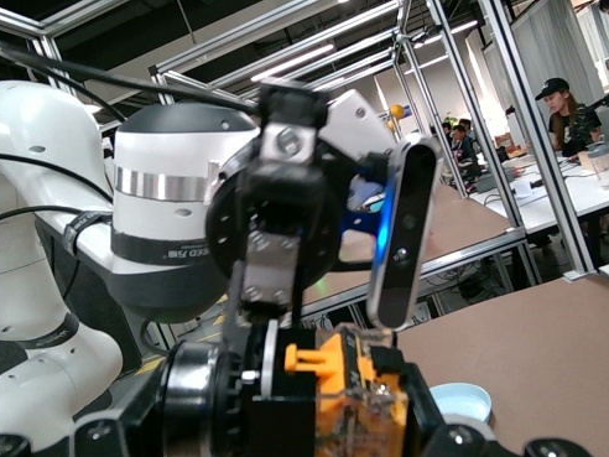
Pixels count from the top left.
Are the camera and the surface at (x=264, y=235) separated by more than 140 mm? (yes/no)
yes
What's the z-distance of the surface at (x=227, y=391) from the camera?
Its depth is about 130 mm.
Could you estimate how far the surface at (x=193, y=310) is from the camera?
363 mm from the camera.
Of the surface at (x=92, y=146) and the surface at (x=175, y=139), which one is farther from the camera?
The surface at (x=92, y=146) lies farther out.
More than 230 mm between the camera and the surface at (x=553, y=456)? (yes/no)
no
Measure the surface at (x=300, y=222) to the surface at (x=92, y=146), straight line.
It comes to 377 mm.
